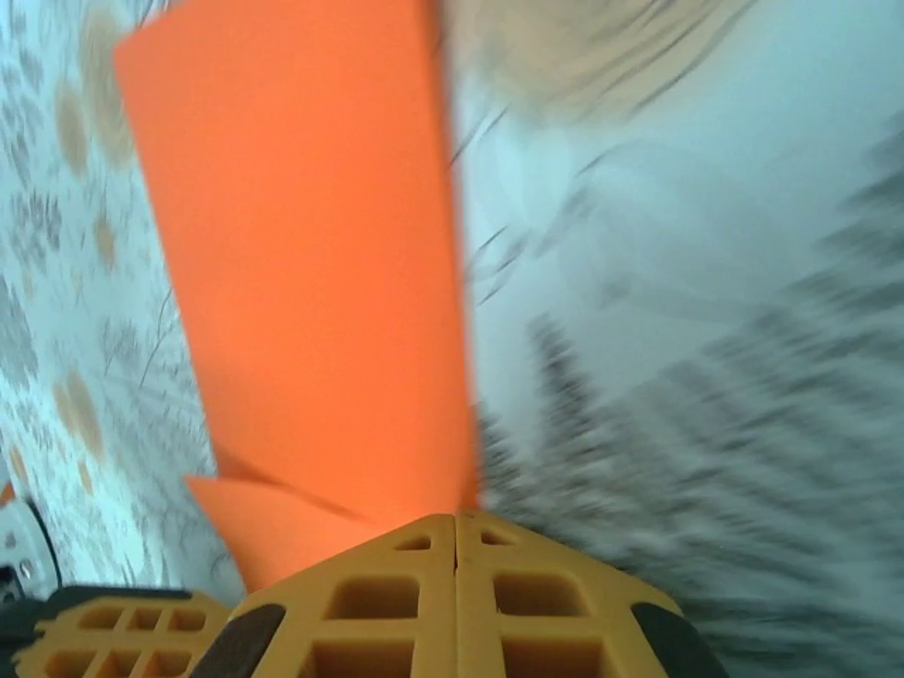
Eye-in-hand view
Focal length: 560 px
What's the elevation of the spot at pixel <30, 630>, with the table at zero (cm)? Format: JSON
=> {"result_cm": 4.9}
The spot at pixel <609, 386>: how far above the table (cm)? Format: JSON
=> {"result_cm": 0.0}
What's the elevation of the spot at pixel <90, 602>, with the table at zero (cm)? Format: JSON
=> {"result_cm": 3.5}
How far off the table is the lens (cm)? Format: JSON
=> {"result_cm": 6.1}
